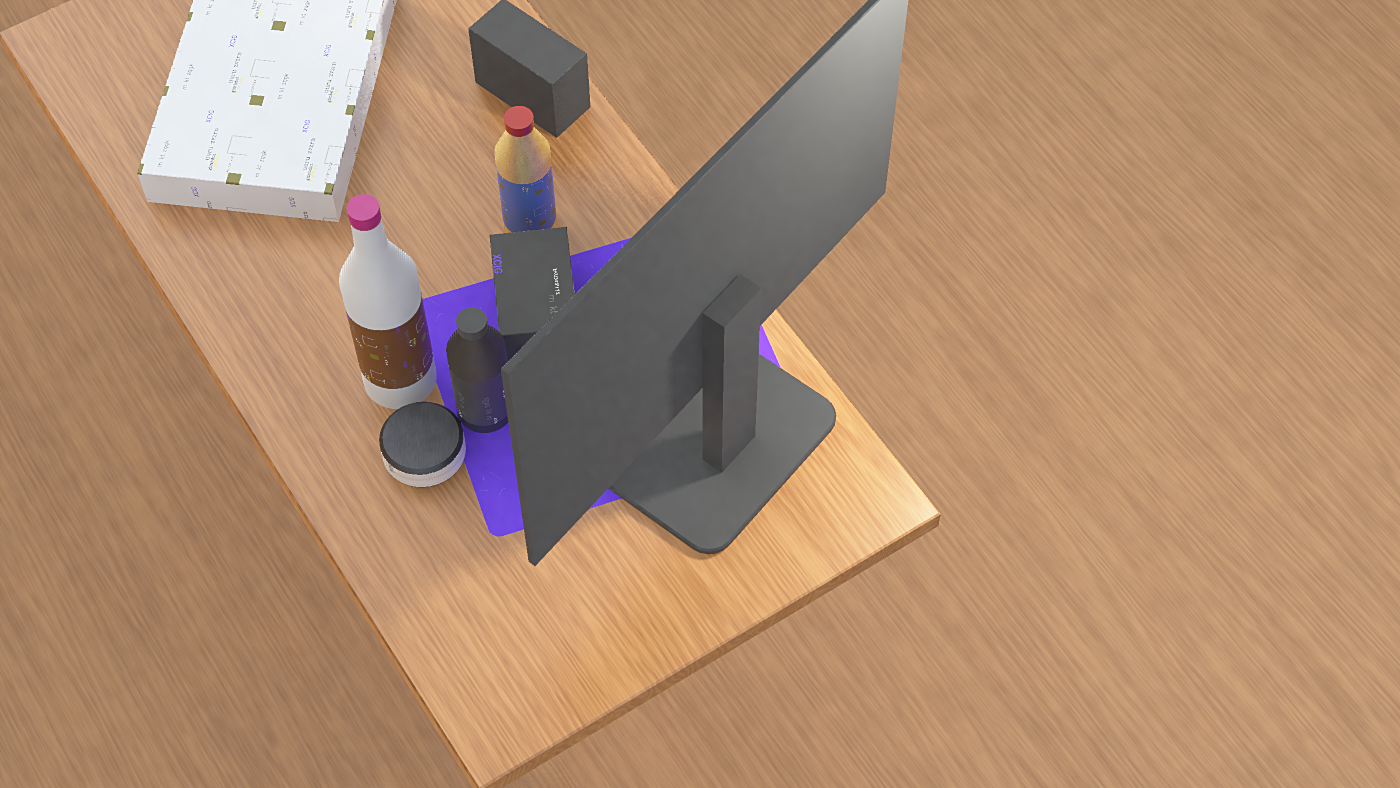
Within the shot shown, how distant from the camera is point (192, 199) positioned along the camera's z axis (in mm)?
2424

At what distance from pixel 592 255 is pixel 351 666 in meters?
0.800

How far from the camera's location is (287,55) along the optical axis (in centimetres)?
247.8

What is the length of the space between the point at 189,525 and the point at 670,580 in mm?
1061

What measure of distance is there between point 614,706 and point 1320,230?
1615 mm

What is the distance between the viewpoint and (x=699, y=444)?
2.269 metres

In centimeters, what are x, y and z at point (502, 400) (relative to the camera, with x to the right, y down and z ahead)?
(-19.9, 0.7, 225.2)

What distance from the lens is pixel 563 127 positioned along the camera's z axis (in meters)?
2.483

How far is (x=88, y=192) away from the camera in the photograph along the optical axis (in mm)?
3318

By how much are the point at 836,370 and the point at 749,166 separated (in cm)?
124.9

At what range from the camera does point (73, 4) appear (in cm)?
258.7

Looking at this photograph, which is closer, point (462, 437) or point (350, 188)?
point (462, 437)

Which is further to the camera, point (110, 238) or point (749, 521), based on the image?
point (110, 238)

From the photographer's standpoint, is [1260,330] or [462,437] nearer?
[462,437]

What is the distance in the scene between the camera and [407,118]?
250.0cm

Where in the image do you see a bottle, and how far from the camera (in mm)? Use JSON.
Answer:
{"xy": [385, 312], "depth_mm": 2149}

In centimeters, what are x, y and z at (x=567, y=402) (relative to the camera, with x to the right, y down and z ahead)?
(-11.2, 0.7, 189.0)

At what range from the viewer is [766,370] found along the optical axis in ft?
7.597
